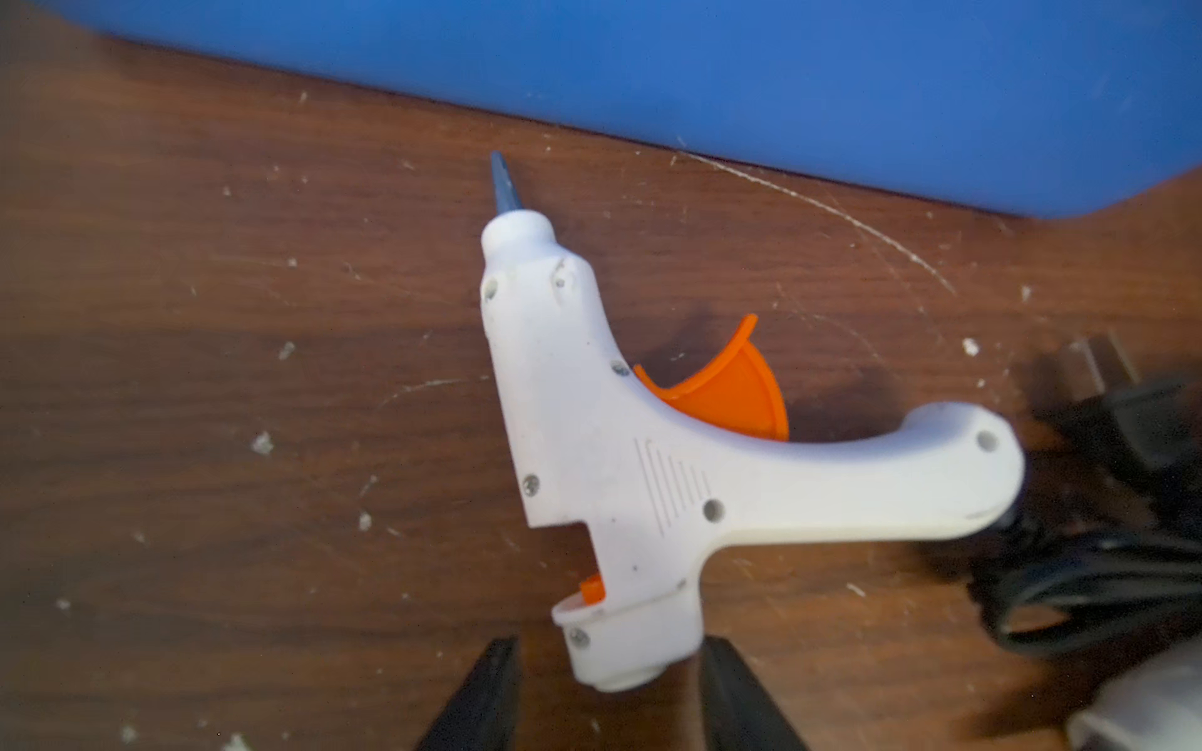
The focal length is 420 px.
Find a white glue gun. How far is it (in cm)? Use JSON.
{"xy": [673, 483], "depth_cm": 8.3}
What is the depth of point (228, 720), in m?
0.093
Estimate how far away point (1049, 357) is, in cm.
12.7
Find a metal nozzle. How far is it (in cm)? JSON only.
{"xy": [503, 183], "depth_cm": 11.9}
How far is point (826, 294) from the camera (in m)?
0.126
